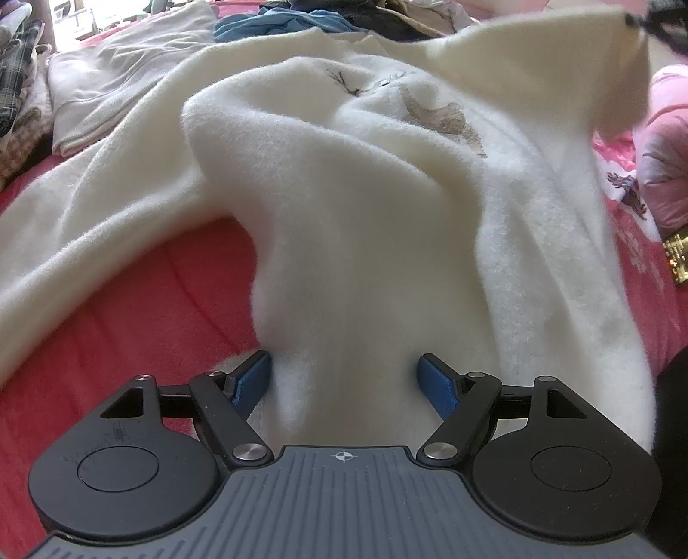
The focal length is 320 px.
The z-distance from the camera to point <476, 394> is 0.085 m.
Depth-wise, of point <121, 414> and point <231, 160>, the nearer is point <121, 414>.
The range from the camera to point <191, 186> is 0.152 m.
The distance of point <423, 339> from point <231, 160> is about 0.113 m.
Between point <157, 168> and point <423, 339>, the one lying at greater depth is point <157, 168>.
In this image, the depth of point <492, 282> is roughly 0.148 m.
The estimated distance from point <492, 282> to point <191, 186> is 0.164 m.
